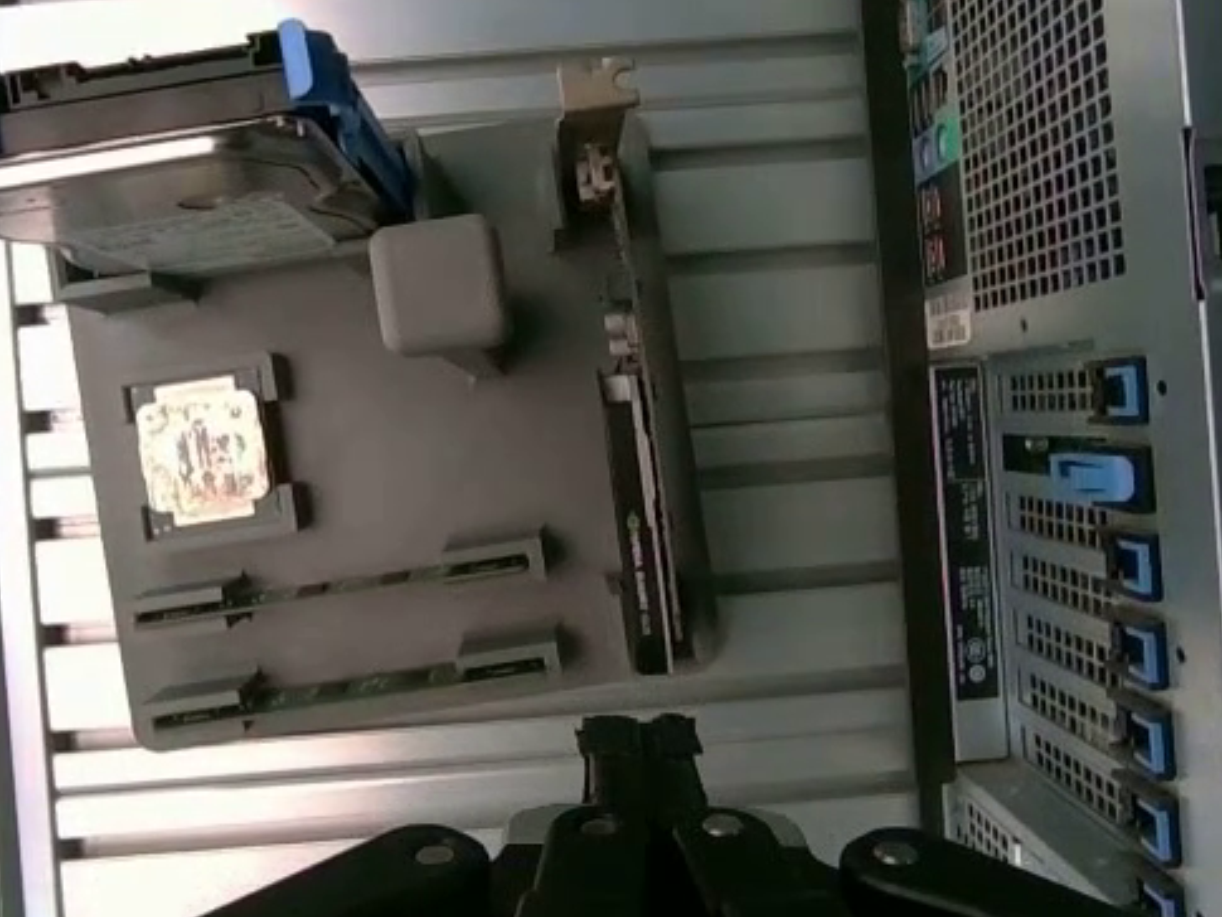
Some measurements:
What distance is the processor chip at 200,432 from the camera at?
0.346 metres
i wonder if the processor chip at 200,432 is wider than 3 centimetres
Yes
